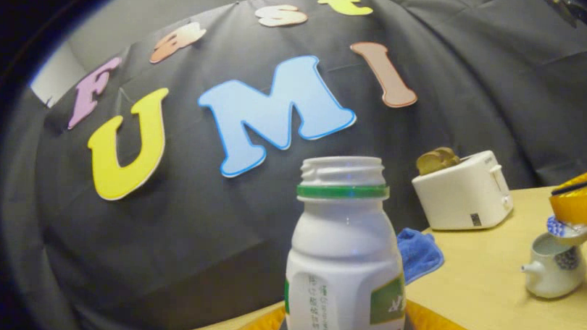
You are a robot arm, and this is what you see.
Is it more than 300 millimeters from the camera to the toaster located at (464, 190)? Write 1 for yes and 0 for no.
1
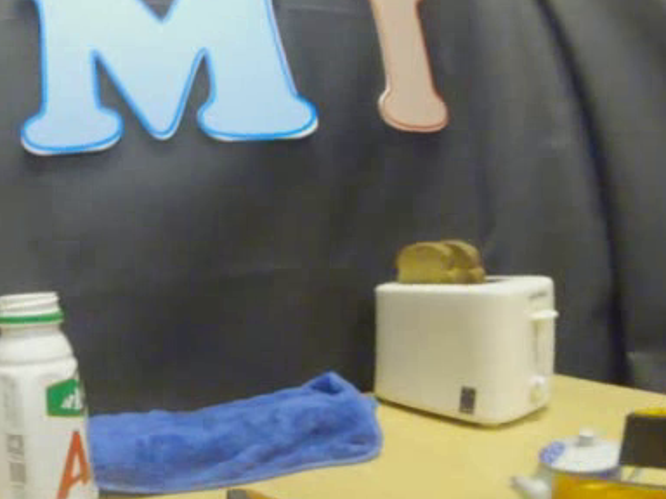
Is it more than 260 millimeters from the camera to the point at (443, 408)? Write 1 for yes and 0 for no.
1
